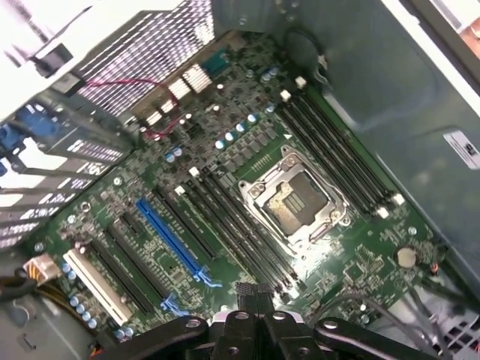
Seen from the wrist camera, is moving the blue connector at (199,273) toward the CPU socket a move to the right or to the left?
right
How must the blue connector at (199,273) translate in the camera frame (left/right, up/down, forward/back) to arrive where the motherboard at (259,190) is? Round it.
0.06 meters right, then 0.08 meters up, then 0.01 meters forward
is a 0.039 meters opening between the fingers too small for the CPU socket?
yes
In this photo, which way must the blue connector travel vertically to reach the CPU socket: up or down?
up
